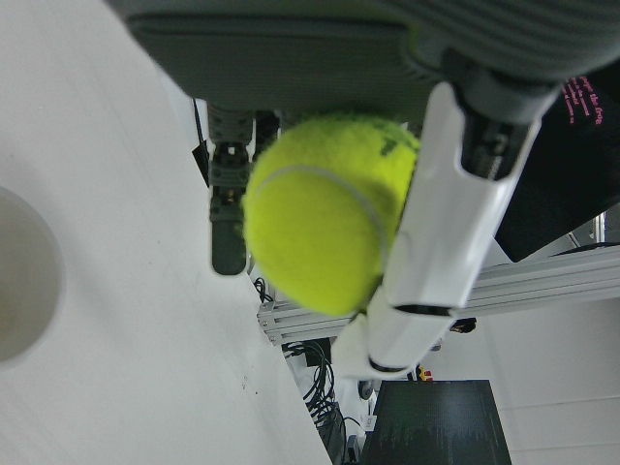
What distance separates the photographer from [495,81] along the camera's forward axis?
66mm

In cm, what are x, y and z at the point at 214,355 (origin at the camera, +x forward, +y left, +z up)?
(55.9, 12.1, -15.6)

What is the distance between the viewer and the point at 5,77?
0.345m

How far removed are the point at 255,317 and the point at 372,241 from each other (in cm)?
61.0

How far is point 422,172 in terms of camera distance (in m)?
0.081

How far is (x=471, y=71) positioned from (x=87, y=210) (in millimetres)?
403

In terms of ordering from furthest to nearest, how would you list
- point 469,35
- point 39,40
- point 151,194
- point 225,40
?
point 151,194
point 39,40
point 225,40
point 469,35

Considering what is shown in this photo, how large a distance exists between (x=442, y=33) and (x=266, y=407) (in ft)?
2.232

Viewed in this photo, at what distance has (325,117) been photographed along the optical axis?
0.103m

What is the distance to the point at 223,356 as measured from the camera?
22.79 inches

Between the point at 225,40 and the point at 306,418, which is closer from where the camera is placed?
the point at 225,40

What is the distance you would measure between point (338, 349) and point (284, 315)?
568 mm

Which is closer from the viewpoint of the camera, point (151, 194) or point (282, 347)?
point (151, 194)

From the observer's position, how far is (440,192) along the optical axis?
0.079 metres

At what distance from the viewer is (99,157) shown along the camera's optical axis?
1.404 ft

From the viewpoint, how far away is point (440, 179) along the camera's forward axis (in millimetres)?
78

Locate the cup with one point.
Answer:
(25, 276)

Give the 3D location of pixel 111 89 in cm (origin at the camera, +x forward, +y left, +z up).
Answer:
(46.1, 20.6, 14.5)
